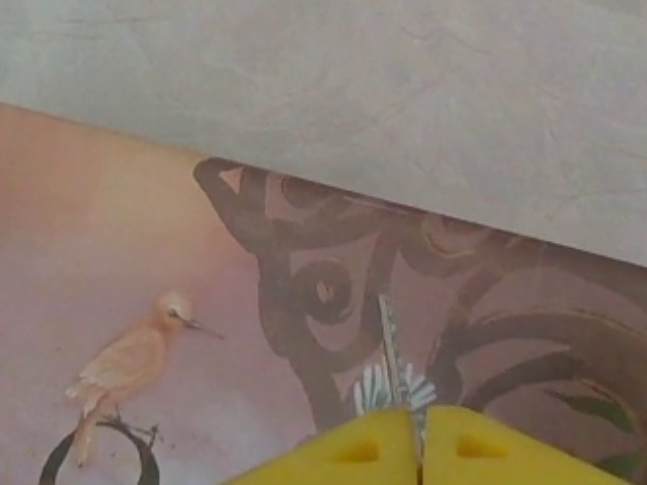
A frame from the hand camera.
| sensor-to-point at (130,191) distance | 0.185 meters |
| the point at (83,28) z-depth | 0.288 meters |
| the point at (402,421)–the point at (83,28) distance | 0.243 meters |
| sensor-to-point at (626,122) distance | 0.218 meters |
